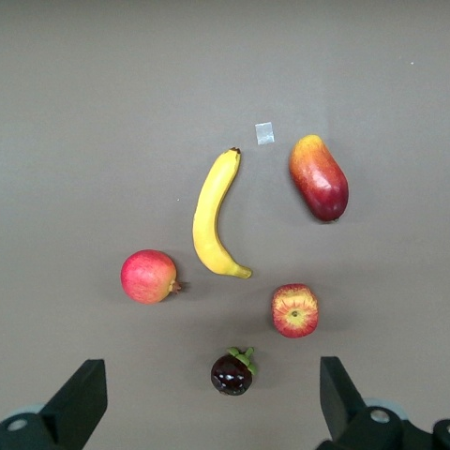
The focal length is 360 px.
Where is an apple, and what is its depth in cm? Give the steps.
Location: (294, 305)
Edges: (295, 283), (295, 337)
Span in pixels = 337 - 283 = 54 px
Physical span ~ 7.3 cm
Distance from the camera = focal length * physical span / span in pixels = 360 * 7.3 / 54 = 48.7 cm
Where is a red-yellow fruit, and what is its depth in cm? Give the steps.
Location: (317, 175)
Edges: (298, 142), (340, 215)
Span in pixels = sqrt((340 - 298)**2 + (215 - 142)**2) = 84 px
Physical span ~ 11.5 cm
Distance from the camera = focal length * physical span / span in pixels = 360 * 11.5 / 84 = 49.3 cm
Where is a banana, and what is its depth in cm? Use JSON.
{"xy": [213, 255], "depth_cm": 51.9}
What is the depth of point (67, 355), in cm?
58.7
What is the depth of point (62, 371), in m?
0.590
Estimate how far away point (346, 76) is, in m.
0.516
